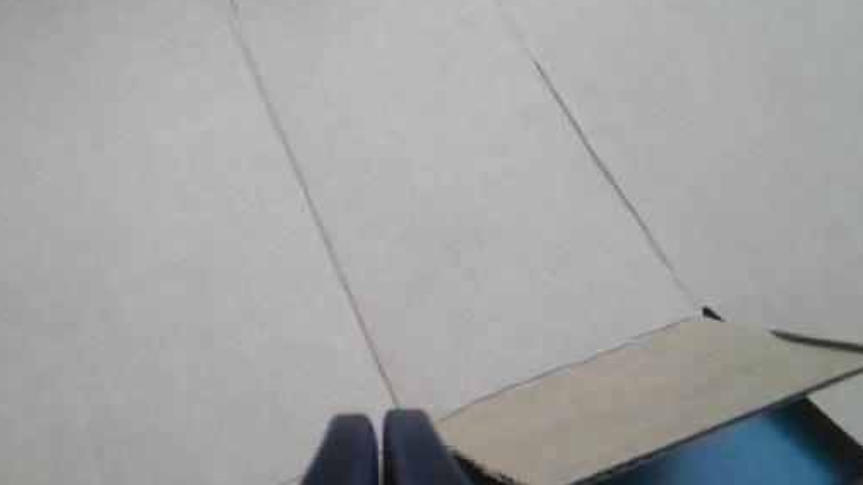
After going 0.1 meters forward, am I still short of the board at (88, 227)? yes
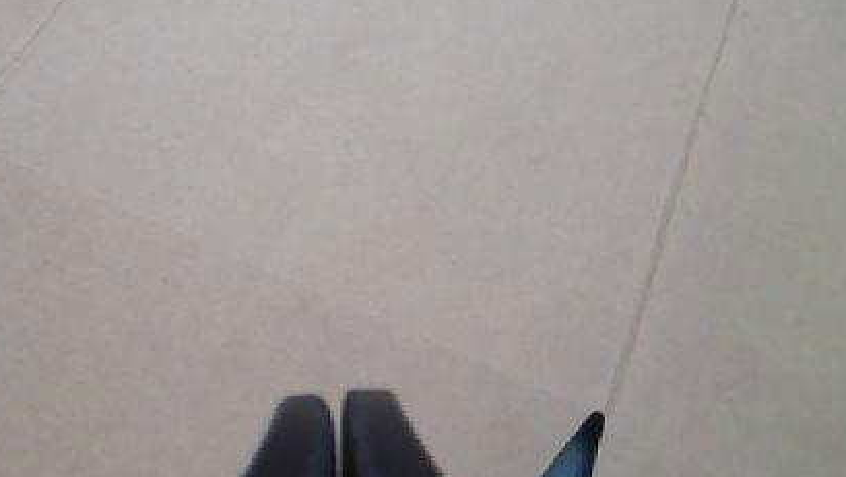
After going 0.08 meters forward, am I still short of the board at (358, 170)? yes
